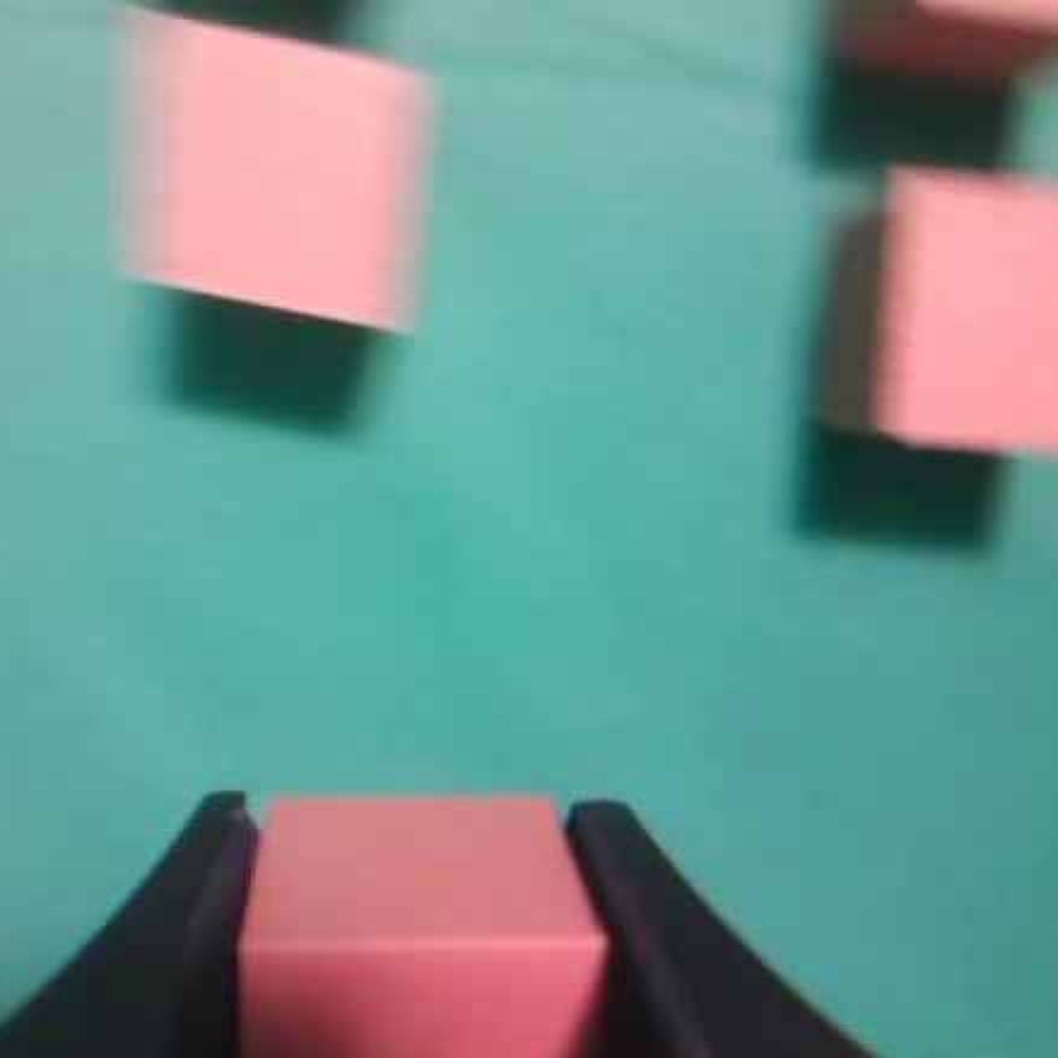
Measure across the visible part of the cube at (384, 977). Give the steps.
Physical size ≈ 3.0 cm
Endpoints: (242, 977), (603, 977)
Size in pixels = 603 - 242 = 361 px
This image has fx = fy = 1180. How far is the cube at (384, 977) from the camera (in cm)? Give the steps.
Distance = focal length · physical size / size in pixels = 1180 · 3.0 / 361 = 9.8 cm
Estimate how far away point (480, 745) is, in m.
0.191
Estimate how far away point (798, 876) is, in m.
0.194
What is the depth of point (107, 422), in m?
0.182
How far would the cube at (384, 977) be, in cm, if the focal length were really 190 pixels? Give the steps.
Distance = focal length · physical size / size in pixels = 190 · 3.0 / 361 = 1.6 cm
